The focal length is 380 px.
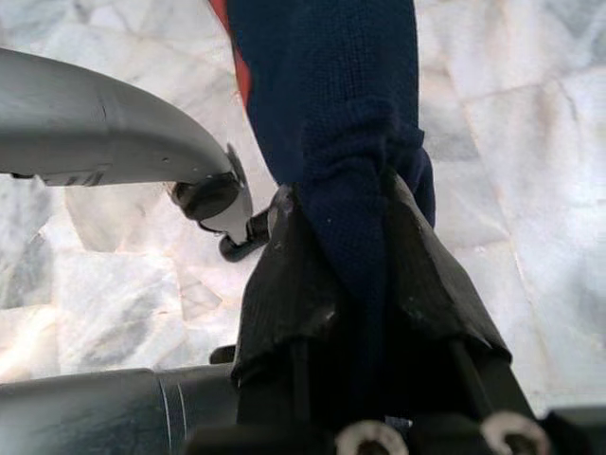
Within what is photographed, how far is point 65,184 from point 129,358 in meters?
0.664

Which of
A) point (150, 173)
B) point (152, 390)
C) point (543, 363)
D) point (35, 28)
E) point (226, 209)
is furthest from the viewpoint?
point (35, 28)

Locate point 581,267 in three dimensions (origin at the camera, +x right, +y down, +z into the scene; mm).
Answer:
(508, 84, 695)

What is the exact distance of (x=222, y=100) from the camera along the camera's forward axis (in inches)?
36.38

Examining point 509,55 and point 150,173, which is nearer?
point 150,173

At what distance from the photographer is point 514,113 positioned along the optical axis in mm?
793

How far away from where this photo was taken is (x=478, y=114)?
80.9 cm

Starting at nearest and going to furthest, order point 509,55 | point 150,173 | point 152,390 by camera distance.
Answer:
point 152,390 → point 150,173 → point 509,55

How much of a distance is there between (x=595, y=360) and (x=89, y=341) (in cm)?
103.0

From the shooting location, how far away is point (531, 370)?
0.678m

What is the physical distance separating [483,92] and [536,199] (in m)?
0.257

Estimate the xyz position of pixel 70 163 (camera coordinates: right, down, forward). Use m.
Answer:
(-0.178, -0.044, 0.288)

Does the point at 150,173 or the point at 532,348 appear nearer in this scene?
the point at 150,173

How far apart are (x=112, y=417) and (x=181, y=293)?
66.4cm

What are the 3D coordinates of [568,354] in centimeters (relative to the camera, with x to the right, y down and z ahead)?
(46.7, 23.3, 67.0)

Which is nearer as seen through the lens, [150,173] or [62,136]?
[62,136]

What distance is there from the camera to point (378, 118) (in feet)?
0.238

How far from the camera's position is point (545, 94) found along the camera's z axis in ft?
2.588

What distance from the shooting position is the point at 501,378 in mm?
78

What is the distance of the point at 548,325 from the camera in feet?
2.257

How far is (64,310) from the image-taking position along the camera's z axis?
0.916 m

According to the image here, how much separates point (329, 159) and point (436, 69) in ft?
2.968

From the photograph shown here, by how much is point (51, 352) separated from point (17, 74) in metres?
0.873
